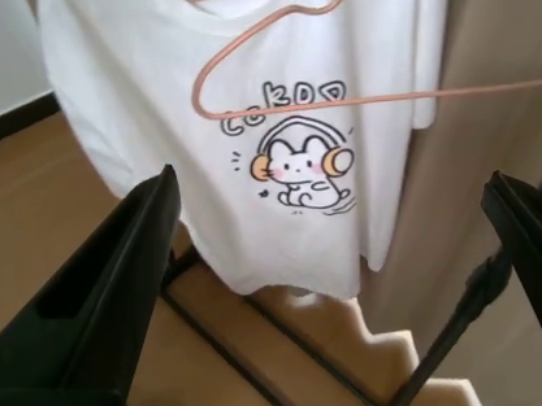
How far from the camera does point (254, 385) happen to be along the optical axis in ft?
3.77

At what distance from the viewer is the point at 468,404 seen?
3.620ft

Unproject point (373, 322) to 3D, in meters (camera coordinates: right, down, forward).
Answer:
(0.292, 0.337, 1.176)

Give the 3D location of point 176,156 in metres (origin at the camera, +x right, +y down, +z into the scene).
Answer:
(-0.130, -0.065, 0.606)

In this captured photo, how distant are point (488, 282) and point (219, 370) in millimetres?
921

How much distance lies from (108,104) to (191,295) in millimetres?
929

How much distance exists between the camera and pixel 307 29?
51.6cm

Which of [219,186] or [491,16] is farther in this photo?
[219,186]

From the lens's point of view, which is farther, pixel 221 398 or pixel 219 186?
pixel 221 398

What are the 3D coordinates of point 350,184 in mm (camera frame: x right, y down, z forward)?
(137, -31, 719)

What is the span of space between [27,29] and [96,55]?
1.45 m

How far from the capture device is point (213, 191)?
68.2 cm

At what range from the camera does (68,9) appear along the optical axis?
421mm

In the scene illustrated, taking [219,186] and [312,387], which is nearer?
[219,186]

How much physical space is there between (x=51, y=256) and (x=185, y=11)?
48.47 inches

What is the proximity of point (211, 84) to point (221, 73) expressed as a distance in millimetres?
20

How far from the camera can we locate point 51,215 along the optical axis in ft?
5.13

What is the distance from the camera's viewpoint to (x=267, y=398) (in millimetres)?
1123

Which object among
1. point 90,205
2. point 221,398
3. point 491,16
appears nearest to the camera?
point 491,16

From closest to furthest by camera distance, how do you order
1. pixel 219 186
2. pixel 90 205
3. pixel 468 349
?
pixel 219 186
pixel 468 349
pixel 90 205

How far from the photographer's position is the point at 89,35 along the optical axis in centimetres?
44.5

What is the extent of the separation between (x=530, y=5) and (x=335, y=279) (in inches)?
23.93

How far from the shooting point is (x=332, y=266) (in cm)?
87.2
